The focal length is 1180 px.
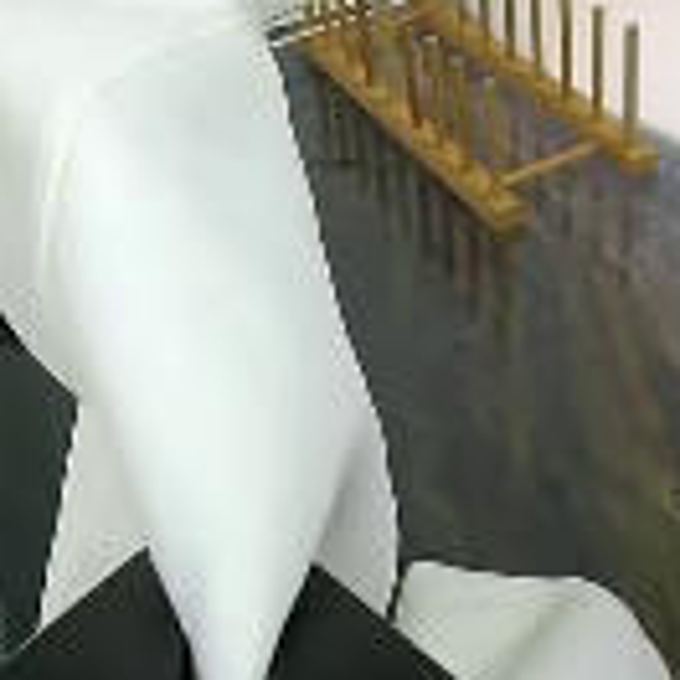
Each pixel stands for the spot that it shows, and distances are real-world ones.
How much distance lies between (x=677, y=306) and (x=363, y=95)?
15.19 inches

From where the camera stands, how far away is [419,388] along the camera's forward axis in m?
0.734

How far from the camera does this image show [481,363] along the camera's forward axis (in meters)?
0.748

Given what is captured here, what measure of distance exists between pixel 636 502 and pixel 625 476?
0.021 metres

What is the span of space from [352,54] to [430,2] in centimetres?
11.4

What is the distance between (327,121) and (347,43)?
0.435ft

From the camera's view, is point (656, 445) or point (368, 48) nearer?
point (656, 445)

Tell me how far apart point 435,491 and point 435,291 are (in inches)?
7.57

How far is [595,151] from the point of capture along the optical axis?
3.035 ft

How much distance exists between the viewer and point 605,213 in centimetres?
85.9

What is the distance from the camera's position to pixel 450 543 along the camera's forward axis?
2.068ft

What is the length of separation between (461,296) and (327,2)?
0.502 meters

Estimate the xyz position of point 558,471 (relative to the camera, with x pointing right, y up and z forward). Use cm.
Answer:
(12.0, -7.3, 66.5)

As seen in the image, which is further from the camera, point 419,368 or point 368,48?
point 368,48

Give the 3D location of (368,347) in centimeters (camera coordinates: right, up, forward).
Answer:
(1.8, -0.5, 77.4)

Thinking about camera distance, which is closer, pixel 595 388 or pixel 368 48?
pixel 595 388

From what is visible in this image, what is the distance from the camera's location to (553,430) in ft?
2.271

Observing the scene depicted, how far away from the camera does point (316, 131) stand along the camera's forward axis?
1.011 meters

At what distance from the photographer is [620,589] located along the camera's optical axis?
0.595 meters

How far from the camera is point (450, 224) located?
0.876 metres

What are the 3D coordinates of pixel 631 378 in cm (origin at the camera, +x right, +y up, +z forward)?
(17.0, -2.4, 71.9)
